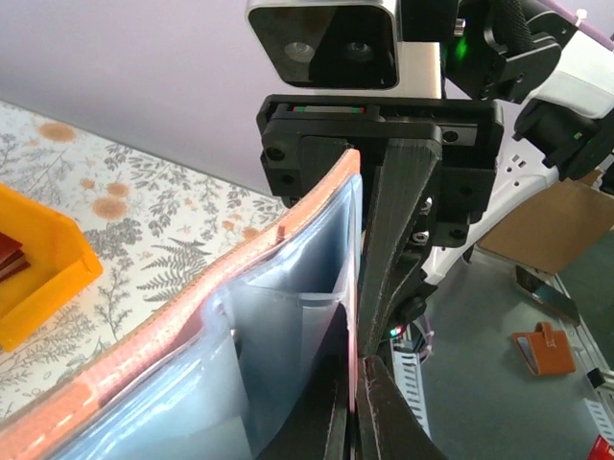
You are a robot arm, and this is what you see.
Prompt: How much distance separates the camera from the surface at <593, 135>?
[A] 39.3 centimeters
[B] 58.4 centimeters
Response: A

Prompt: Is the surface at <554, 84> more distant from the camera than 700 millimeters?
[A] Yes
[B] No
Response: B

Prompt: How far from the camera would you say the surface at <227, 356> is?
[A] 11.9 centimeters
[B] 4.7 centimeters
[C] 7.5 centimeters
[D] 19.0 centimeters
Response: C

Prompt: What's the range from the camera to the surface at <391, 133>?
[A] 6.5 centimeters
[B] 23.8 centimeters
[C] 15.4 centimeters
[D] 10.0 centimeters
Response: C

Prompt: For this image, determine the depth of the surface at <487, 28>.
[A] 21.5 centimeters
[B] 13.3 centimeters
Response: A

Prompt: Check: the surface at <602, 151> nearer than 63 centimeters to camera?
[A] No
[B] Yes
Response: B

